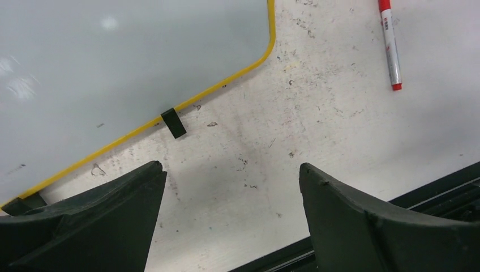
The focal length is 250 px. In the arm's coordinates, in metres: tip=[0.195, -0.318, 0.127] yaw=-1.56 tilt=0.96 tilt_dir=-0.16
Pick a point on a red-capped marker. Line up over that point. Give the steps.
Red-capped marker: pixel (390, 56)
Spot straight below the gripper: (209, 160)
Error right in the image ≈ 0.224 m
Error up in the image ≈ 0.131 m
Image right, in the arm's axes = (cos(yaw), sin(yaw)) = (cos(-1.56), sin(-1.56)) = (0.011, -1.000)
Image up, in the arm's axes = (-sin(yaw), cos(yaw)) = (1.000, 0.011)
Move = error right × image right + error up × image up = 0.224 × (0.011, -1.000) + 0.131 × (1.000, 0.011) = (0.133, -0.223) m
New position = tip + move = (0.195, -0.318) + (0.133, -0.223) = (0.328, -0.541) m
Length of the move = √(0.133² + (-0.223)²) = 0.260 m
Lined up before the move (within 0.02 m)? 0.260 ≥ 0.02, so no
